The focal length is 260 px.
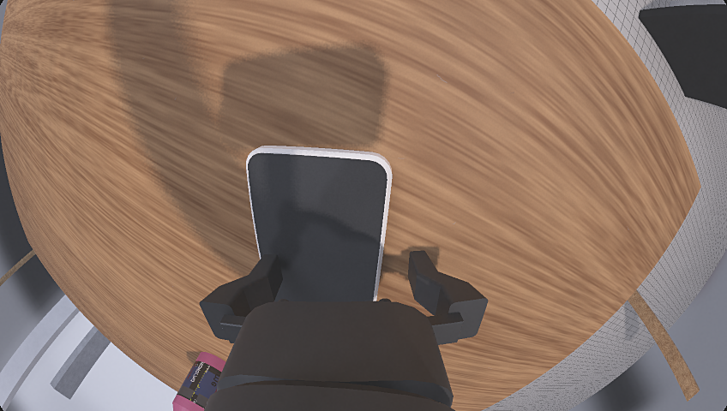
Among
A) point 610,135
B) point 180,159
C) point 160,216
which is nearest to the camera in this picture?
point 610,135

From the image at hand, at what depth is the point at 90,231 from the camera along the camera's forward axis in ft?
0.587

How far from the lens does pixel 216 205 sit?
5.37 inches

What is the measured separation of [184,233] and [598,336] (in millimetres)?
2603

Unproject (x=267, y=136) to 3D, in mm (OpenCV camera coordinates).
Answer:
(-46, -33, 115)

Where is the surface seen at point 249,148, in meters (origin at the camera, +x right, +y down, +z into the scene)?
(-0.057, -0.029, 0.119)

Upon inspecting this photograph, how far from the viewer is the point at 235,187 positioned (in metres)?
0.129

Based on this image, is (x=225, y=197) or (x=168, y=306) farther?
(x=168, y=306)

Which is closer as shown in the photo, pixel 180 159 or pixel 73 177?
pixel 180 159

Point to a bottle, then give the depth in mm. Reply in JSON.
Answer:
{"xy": [199, 384], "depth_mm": 194}

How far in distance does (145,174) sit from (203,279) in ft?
0.299

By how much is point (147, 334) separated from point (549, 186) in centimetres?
50.1

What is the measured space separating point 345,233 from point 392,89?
0.070m

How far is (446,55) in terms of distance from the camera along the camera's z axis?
3.59 inches

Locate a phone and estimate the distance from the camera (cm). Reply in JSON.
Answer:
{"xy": [321, 219], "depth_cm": 12.2}

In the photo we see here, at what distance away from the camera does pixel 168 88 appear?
10.7cm

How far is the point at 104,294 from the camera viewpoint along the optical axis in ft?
0.807

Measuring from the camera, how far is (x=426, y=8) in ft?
0.272

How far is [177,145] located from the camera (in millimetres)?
122
